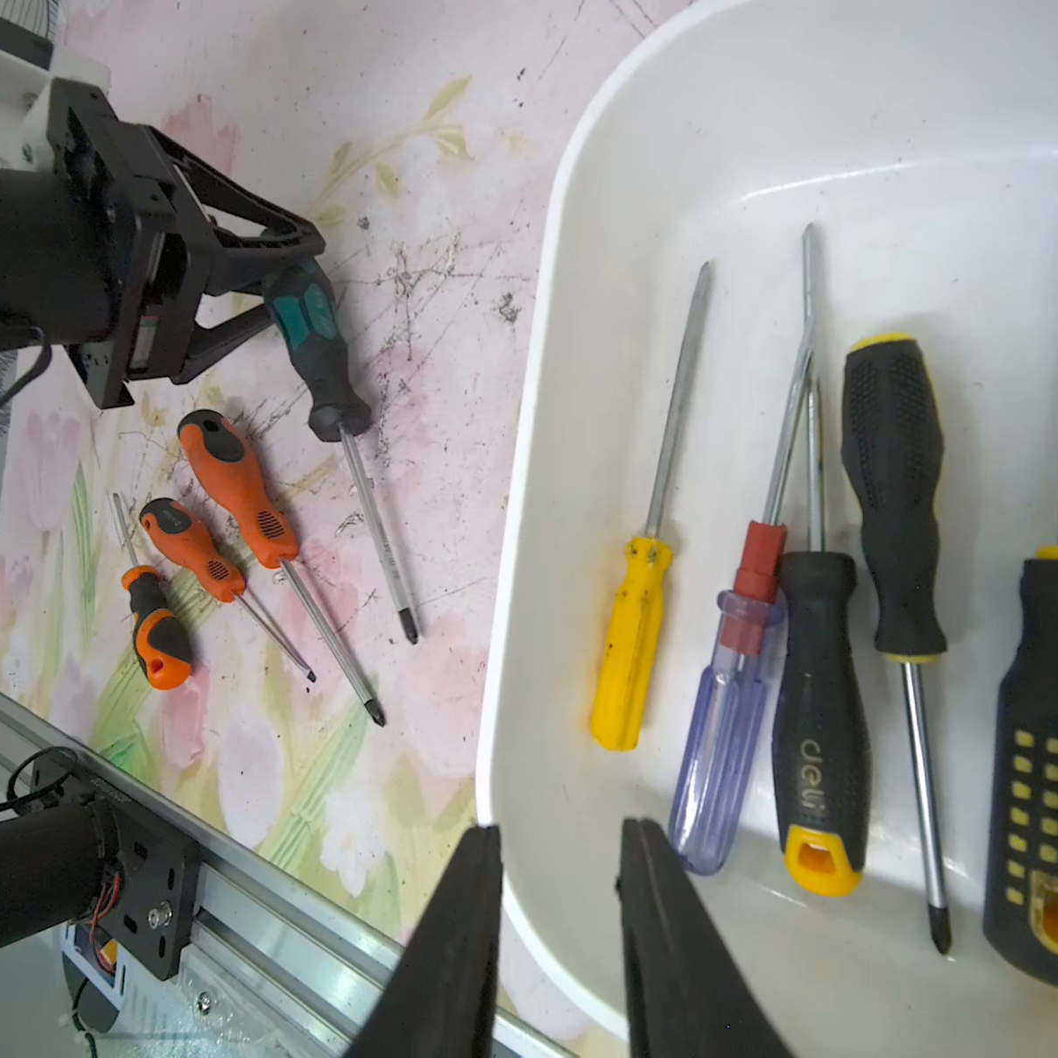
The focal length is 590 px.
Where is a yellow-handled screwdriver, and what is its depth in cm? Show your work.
Position in the image: (635, 622)
Edge pixels: (610, 750), (708, 262)
Span in the image = √((708 − 610)² + (750 − 262)²) = 498 px
Actual span ≈ 16.3 cm
Distance = focal length × actual span ÷ span in the image = 590 × 16.3 ÷ 498 = 19.3 cm
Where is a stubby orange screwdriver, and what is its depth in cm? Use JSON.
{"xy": [176, 531], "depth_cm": 34.1}
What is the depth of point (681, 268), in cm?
21.8
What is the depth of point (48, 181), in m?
0.213
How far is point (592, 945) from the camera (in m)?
0.160
